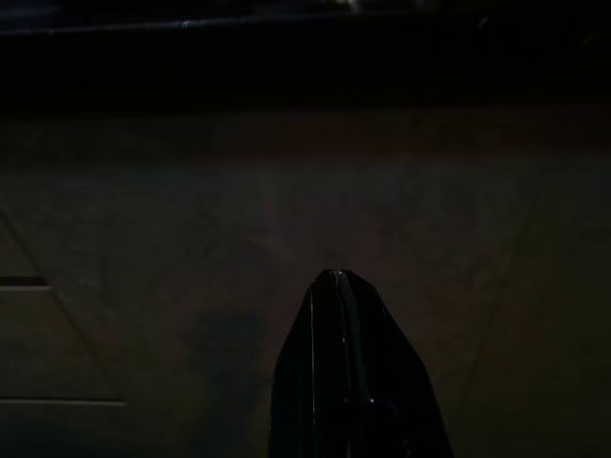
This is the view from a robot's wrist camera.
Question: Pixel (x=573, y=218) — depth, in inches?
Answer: Approximately 12.6 inches.

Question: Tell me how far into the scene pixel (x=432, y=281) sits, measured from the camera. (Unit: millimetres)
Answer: The depth is 373 millimetres.

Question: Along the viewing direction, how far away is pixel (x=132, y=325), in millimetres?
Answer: About 448 millimetres from the camera.

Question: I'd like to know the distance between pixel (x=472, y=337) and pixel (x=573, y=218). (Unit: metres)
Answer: Around 0.167 metres, point to point.

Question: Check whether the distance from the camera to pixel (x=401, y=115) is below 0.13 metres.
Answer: No

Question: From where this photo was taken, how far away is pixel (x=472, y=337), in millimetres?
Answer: I'd estimate 415 millimetres.

